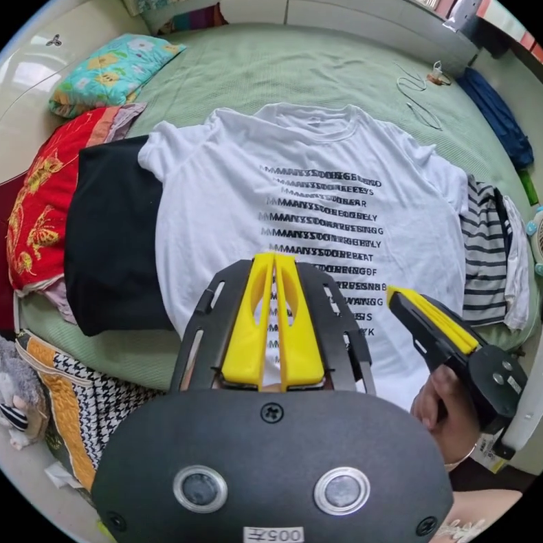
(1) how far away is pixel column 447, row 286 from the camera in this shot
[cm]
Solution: 31.5
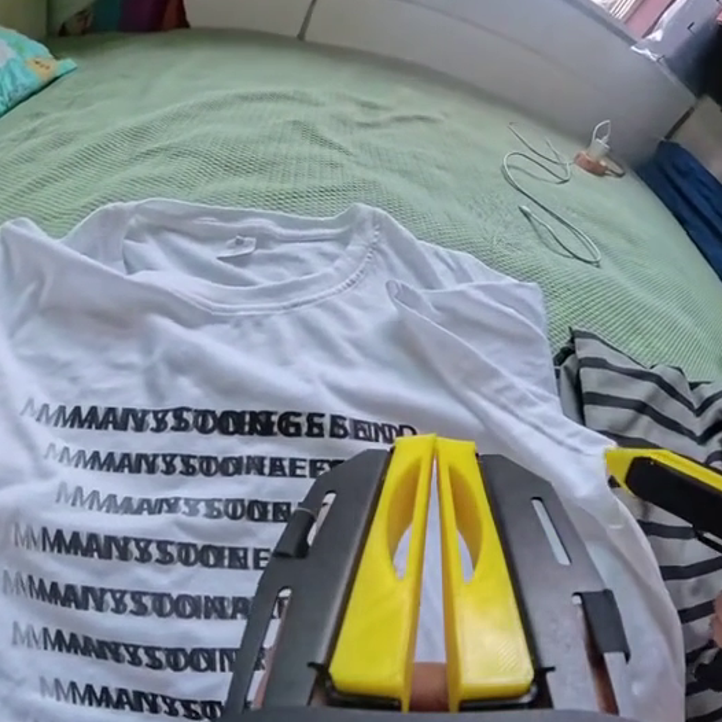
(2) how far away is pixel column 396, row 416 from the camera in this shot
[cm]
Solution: 27.9
